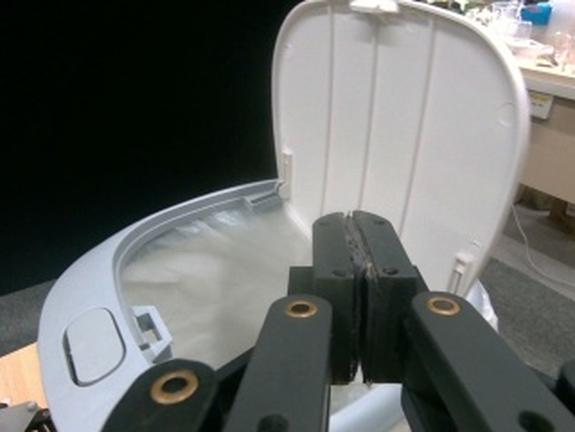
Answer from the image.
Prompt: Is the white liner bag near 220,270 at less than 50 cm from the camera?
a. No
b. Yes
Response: b

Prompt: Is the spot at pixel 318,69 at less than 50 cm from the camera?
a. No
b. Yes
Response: b

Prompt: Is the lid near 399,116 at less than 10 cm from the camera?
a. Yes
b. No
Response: b

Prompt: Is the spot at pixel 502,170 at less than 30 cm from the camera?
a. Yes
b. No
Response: a

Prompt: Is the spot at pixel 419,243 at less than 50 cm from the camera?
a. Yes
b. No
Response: a

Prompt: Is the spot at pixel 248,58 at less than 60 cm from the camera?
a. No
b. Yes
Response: a

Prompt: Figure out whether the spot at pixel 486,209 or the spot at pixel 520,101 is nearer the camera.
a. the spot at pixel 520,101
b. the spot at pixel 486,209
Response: a

